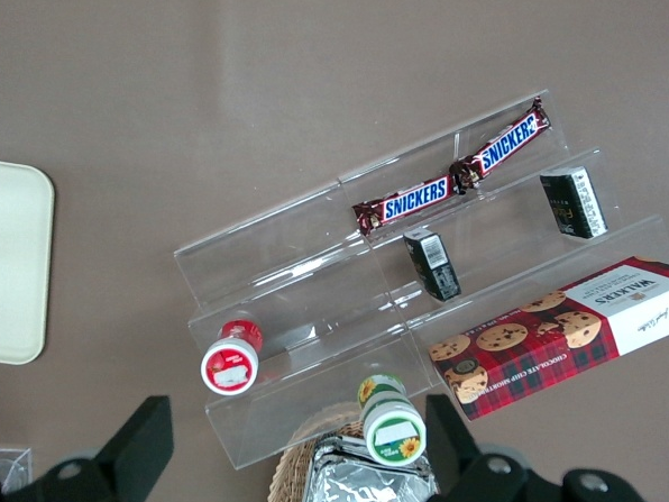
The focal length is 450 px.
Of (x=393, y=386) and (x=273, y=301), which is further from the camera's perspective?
(x=273, y=301)

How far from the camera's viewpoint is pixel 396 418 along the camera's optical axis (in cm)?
34.0

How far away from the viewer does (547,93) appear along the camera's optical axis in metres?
0.576

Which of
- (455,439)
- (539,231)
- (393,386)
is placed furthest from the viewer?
(539,231)

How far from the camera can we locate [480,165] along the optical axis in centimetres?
51.1

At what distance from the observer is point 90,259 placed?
0.565m

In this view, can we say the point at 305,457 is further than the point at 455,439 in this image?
Yes

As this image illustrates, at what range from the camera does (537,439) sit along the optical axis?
25.02 inches

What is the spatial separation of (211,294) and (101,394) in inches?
7.71

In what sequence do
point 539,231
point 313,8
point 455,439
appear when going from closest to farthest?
1. point 455,439
2. point 313,8
3. point 539,231

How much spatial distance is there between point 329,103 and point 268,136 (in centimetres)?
8.7

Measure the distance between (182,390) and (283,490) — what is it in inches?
7.14

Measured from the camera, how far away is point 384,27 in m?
0.552

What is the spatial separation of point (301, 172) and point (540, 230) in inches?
12.87

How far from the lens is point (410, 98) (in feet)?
1.859

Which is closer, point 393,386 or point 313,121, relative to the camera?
point 393,386

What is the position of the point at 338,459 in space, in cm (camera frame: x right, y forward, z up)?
(0.4, 51.7, -24.1)

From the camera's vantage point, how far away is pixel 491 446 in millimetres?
631

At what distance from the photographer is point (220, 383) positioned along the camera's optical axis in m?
0.389

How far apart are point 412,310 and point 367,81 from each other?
0.301m

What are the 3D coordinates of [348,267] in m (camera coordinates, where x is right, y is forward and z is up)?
(0.018, 0.589, -0.022)

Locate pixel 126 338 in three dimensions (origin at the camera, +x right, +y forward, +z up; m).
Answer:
(-0.270, 0.579, -0.114)

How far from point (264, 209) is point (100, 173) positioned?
8.12 inches
